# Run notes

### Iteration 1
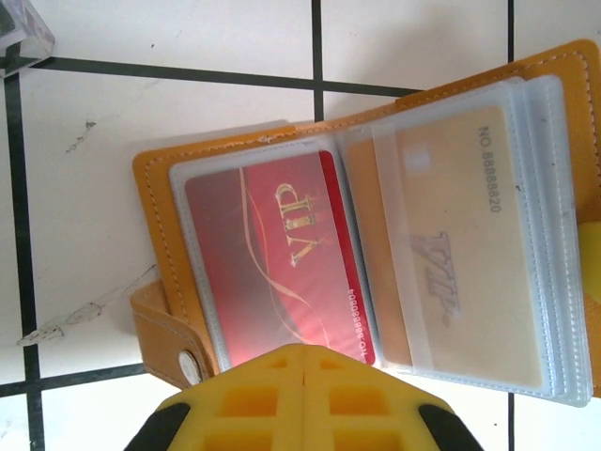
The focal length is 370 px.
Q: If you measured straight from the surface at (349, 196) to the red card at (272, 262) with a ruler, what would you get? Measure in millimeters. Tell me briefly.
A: Roughly 37 mm.
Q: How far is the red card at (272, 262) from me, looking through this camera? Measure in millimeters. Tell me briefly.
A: 125 mm from the camera.
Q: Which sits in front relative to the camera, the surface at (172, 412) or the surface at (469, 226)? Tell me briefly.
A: The surface at (172, 412) is nearer.

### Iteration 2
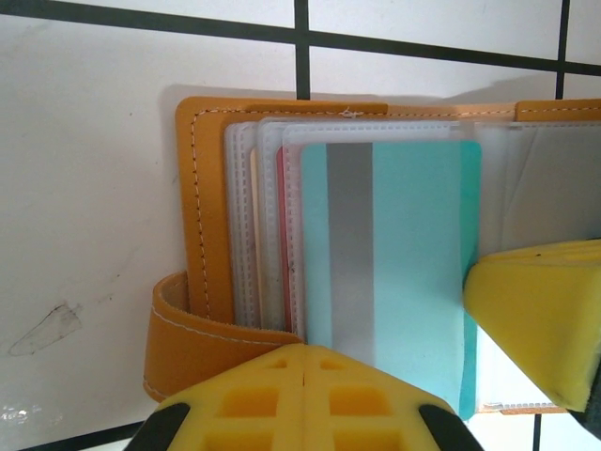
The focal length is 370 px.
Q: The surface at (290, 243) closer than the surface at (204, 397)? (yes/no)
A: No.
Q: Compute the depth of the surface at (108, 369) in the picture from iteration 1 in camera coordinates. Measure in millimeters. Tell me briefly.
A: 122 mm from the camera.
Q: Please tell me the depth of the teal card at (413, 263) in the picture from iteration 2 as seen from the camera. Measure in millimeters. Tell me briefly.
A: Depth: 99 mm.
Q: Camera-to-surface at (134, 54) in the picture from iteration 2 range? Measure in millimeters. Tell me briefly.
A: Estimated at 85 mm.
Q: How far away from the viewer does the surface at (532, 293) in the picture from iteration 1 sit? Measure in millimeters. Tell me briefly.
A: Roughly 103 mm.
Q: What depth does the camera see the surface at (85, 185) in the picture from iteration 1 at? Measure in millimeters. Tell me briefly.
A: Somewhere near 118 mm.
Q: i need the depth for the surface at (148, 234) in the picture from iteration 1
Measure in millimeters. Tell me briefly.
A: About 125 mm from the camera.
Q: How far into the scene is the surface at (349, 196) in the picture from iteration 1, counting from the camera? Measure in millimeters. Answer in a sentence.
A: The surface at (349, 196) in the picture from iteration 1 sits about 134 mm away.
